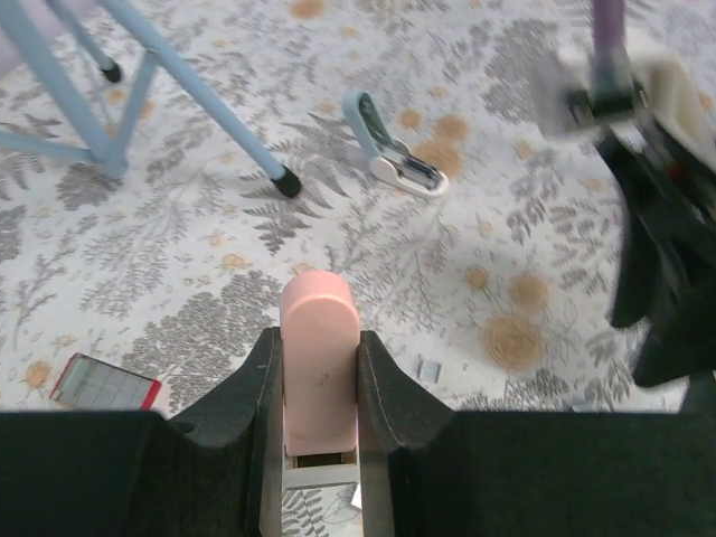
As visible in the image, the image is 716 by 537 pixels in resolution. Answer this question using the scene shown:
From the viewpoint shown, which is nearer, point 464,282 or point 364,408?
point 364,408

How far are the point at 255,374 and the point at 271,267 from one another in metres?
0.282

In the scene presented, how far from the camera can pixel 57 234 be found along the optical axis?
404 mm

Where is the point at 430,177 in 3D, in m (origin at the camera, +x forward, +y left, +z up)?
(0.399, -0.059, 0.075)

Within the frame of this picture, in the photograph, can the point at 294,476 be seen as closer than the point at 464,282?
Yes

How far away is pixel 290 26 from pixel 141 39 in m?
0.282

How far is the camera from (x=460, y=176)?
1.365 ft

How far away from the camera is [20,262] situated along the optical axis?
0.391 m

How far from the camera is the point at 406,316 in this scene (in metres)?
0.355

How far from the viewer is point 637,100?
0.178 meters

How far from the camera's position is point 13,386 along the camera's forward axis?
0.338 meters

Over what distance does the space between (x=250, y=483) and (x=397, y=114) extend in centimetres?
42.6

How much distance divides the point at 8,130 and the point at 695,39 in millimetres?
693

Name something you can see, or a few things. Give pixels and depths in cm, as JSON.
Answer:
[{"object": "staples", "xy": [430, 370], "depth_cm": 33.4}, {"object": "pale-pink stapler", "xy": [318, 375], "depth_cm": 13.4}]

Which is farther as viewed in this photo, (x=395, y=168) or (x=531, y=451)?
(x=395, y=168)

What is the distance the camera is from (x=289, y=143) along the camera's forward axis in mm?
443

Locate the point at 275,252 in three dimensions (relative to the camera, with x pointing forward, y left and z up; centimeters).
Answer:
(38.6, 6.7, 1.3)

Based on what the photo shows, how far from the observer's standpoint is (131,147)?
0.450 metres
